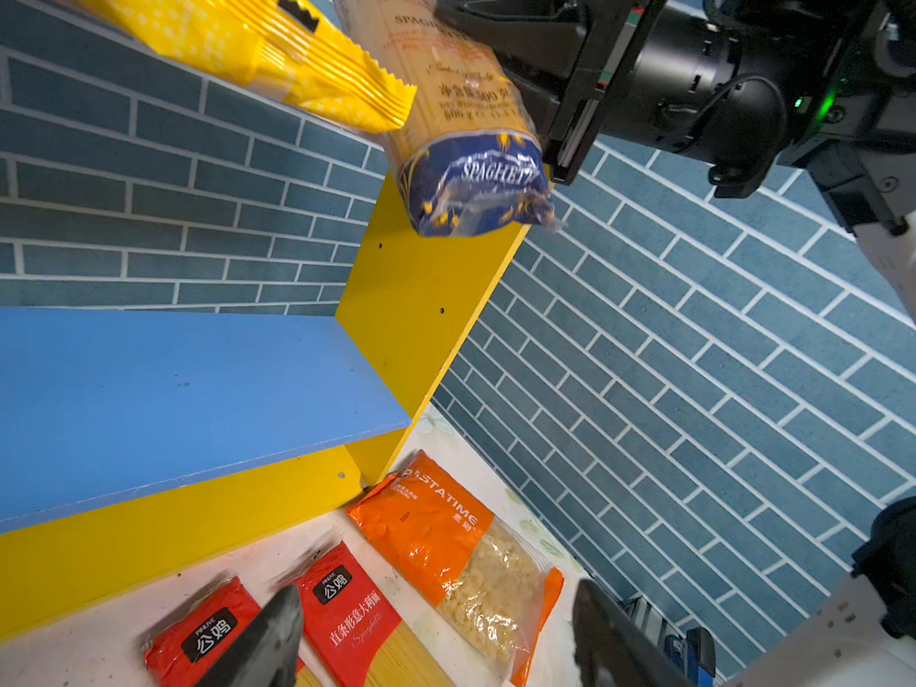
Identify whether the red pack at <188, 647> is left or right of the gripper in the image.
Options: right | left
left
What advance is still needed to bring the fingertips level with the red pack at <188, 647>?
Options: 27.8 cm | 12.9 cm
12.9 cm
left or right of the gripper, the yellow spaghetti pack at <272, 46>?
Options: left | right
left
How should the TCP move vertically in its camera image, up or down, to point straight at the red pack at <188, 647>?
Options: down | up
down
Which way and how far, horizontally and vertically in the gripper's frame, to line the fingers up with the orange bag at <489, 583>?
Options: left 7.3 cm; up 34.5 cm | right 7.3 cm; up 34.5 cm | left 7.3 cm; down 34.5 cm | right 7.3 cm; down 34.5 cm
right 7.3 cm; down 34.5 cm
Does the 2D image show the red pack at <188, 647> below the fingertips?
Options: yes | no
yes
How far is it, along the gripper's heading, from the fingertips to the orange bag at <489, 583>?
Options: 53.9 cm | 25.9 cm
25.9 cm
